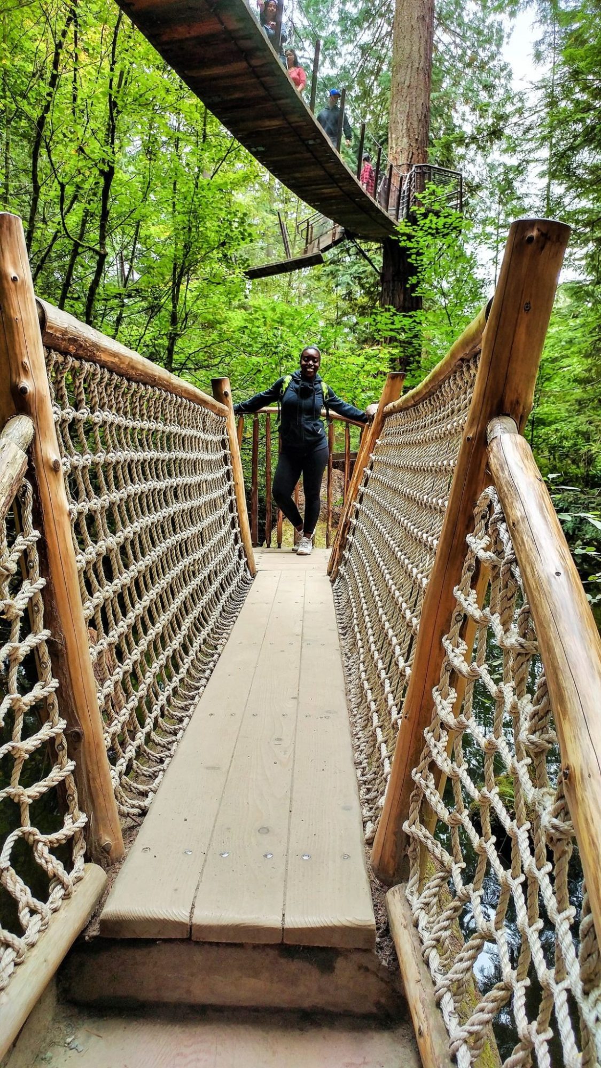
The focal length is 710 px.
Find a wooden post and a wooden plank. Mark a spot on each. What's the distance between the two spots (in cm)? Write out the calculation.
Wooden post: pixel (467, 480), depth ≈ 175.5 cm
Wooden plank: pixel (325, 795), depth ≈ 234.8 cm
Offset in the image plane ≈ 105.8 cm
Depth offset = 234.8 - 175.5 = 59.3 cm
Total distance = √(offset in the image plane² + depth offset²) = √(105.8² + 59.3²) = 121.3 cm
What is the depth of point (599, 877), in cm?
101.7
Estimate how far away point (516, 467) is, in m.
1.52
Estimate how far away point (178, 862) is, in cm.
202.6
